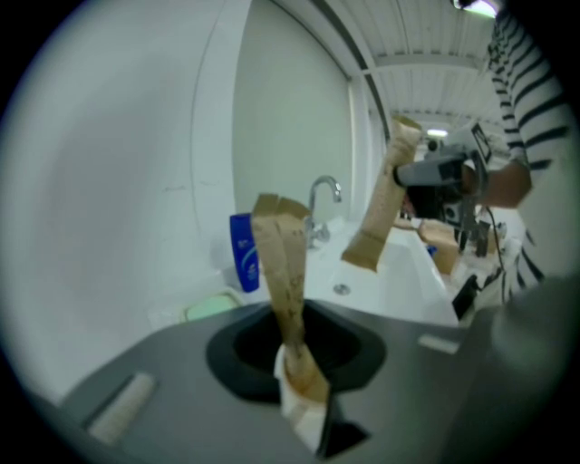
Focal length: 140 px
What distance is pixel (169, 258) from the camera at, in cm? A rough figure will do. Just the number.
22
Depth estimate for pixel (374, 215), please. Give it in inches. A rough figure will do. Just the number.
6
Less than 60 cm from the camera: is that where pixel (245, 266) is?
yep
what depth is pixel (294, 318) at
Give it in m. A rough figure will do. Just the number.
0.09
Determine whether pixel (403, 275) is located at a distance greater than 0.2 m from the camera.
yep
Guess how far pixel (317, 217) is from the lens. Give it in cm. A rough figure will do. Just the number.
99
